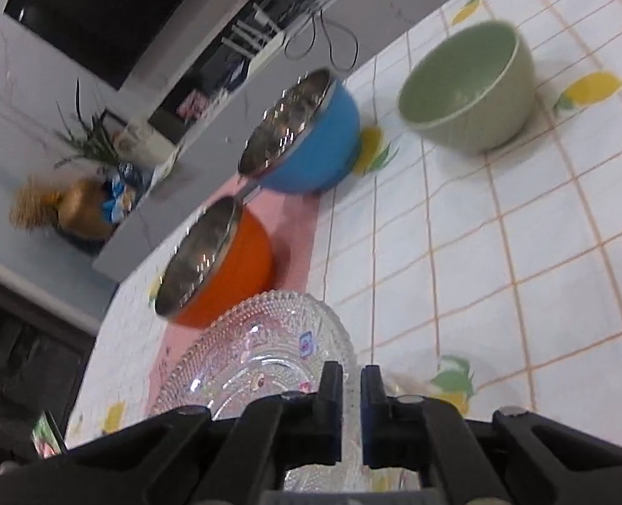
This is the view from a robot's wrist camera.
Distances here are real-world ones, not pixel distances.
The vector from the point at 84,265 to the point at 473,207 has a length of 282.4 cm.
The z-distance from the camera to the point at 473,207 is 28.0 cm.
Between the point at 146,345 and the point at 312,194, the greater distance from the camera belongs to the point at 146,345.
